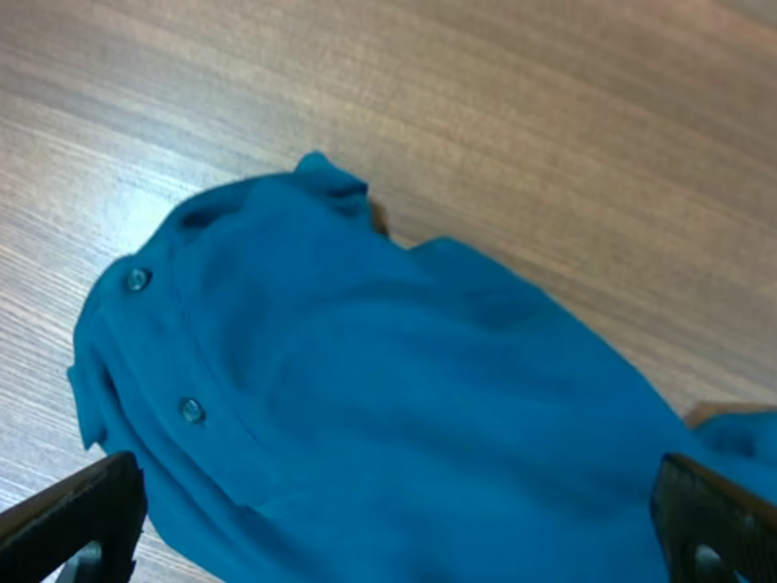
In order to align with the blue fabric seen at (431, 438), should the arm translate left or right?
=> right
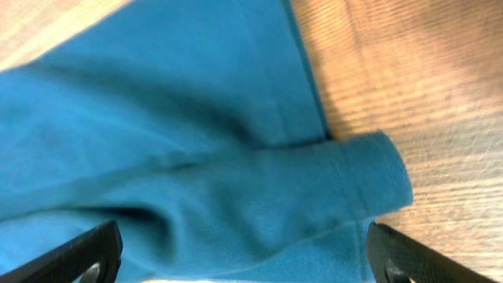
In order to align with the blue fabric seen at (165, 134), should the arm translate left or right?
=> left
